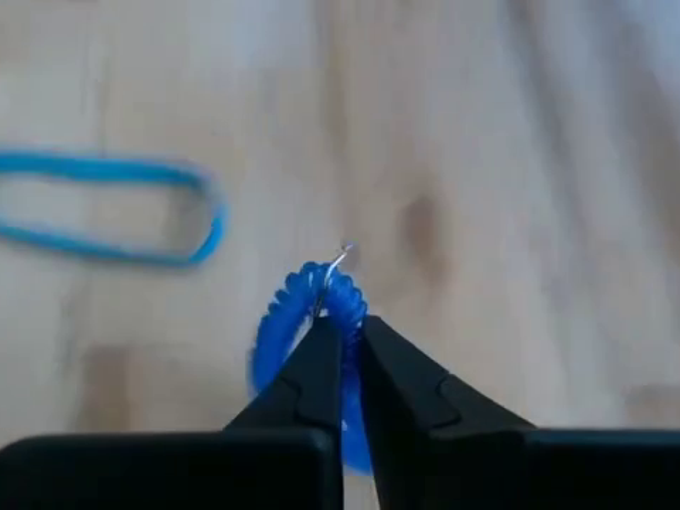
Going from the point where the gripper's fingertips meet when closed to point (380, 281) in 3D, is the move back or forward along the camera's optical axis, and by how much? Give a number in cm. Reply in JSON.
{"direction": "forward", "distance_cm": 5.1}

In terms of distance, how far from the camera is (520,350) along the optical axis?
169 mm

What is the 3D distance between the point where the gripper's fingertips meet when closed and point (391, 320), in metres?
0.050

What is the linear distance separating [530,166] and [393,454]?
0.163 metres

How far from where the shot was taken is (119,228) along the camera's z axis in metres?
0.139

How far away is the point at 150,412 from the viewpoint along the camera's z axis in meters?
0.125

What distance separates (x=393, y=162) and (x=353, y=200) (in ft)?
0.082

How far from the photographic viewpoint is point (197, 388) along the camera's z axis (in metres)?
0.131

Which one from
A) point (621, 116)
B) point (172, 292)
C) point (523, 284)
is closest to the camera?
point (172, 292)

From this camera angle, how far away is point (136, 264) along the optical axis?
138 millimetres

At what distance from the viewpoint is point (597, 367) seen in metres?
0.176

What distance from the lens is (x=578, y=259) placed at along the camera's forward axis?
191mm

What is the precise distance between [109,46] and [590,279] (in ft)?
0.669

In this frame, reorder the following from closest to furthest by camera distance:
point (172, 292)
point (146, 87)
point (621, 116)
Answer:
point (172, 292) < point (146, 87) < point (621, 116)

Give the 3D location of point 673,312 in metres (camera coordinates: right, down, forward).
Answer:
(0.137, 0.024, 0.197)

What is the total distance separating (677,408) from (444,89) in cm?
15.5

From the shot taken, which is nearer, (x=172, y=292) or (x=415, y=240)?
(x=172, y=292)

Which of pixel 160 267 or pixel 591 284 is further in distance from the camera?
pixel 591 284

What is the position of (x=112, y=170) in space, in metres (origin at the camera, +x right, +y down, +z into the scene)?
(-0.073, -0.027, 0.143)

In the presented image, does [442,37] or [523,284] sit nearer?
[523,284]

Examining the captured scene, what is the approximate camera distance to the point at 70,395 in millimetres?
120

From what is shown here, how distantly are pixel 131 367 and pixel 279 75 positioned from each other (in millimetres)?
119

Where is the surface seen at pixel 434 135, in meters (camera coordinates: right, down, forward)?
(0.038, -0.049, 0.191)

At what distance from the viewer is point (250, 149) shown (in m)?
0.163

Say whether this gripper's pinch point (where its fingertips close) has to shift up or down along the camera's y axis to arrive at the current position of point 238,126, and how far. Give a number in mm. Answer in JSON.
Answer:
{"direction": "up", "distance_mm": 65}

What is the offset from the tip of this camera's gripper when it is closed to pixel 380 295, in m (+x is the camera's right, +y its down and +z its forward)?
(0.010, -0.005, 0.050)

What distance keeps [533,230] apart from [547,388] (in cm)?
6.2
